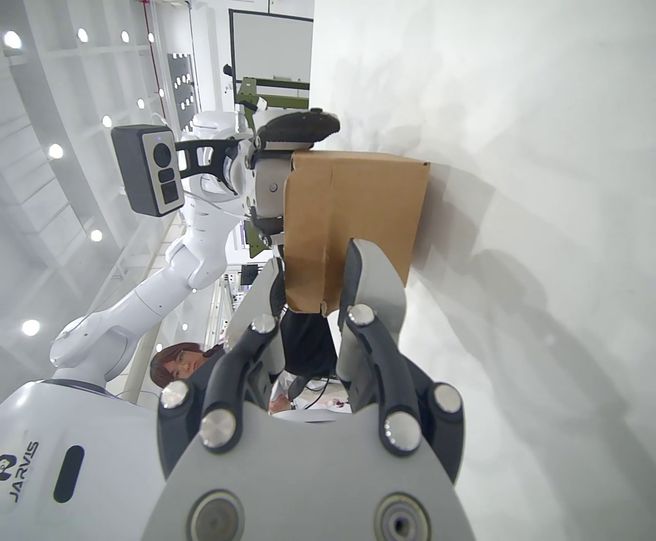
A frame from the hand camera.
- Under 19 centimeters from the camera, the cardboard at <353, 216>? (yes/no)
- Yes
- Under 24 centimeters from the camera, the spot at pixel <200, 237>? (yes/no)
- No
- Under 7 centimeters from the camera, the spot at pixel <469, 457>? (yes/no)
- No
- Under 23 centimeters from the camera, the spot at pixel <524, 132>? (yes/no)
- Yes
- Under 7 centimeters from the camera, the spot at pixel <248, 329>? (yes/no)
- No
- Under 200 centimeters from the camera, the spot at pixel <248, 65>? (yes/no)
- Yes
